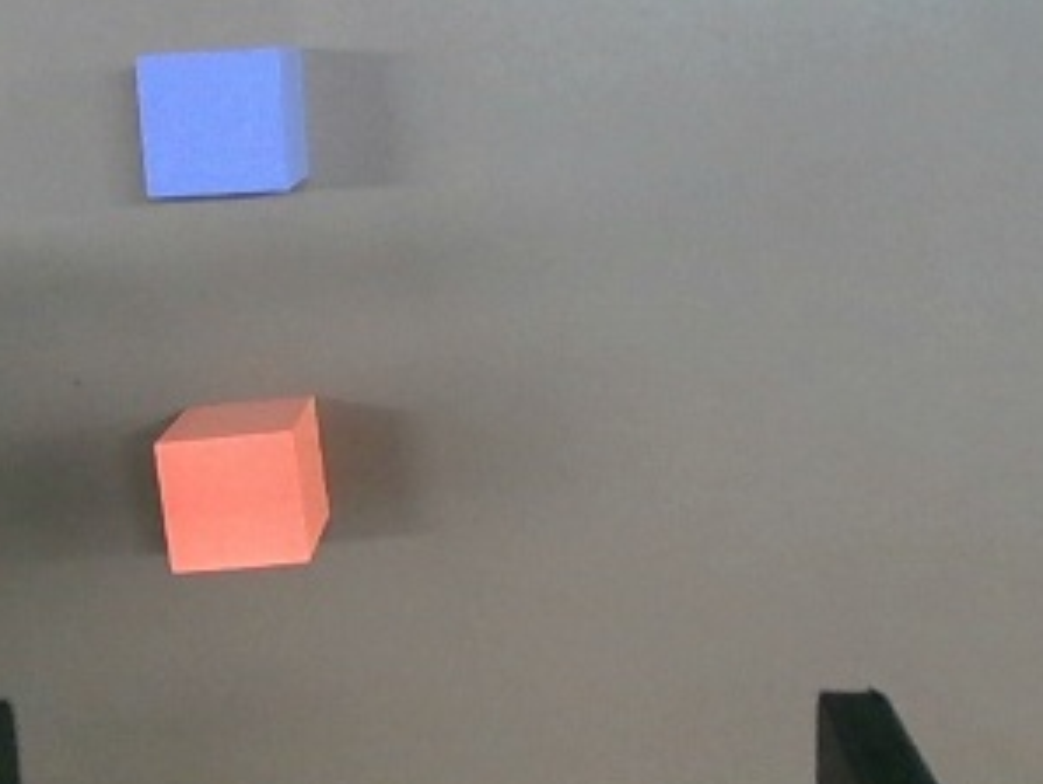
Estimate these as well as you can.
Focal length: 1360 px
In a Cartesian frame with y pointing up over the image, would subtracting the y of the orange block seen at (239, 463) from the y of the blue block seen at (225, 113) give a negative or positive number?
positive
If something struck the orange block seen at (239, 463) on its right as seen in the photo, would the orange block seen at (239, 463) move toward the edge or the middle of the frame?
the edge
